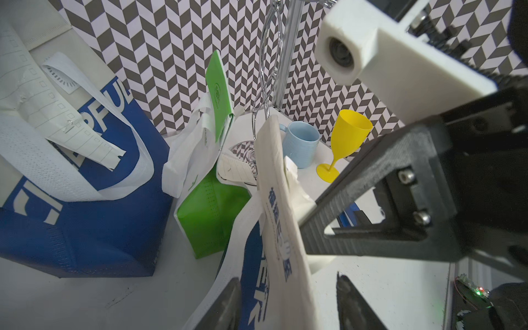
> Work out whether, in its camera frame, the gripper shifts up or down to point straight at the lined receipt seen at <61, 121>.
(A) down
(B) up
B
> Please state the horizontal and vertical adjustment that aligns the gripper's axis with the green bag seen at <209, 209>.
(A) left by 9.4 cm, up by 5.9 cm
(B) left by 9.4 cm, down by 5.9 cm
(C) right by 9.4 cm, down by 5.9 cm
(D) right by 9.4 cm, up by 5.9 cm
B
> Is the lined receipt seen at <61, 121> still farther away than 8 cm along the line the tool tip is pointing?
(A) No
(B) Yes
B
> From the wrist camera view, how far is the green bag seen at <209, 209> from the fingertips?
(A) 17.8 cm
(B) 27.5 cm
A
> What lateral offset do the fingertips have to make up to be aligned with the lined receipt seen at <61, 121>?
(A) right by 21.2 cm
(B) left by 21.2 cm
B
